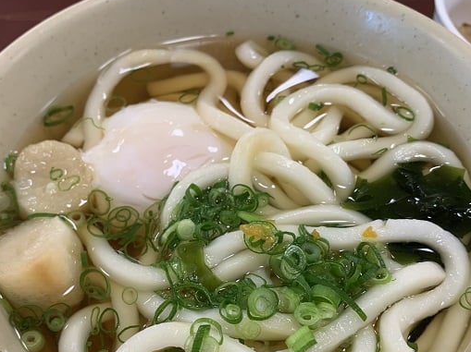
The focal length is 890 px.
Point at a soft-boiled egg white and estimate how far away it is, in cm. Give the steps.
Pixel: (153, 151)
Edges: (95, 172), (210, 129)
Size in the image = √((210 - 95)² + (172 - 129)²) = 123 px
Real size ≈ 3.8 cm
Distance = focal length × real size / size in the image = 890 × 3.8 / 123 = 27.5 cm
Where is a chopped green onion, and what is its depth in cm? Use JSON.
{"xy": [202, 343], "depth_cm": 22.7}
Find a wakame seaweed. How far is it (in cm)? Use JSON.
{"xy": [426, 200], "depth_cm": 26.4}
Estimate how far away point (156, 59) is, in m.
0.299
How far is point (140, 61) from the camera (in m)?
0.298
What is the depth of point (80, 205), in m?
0.272
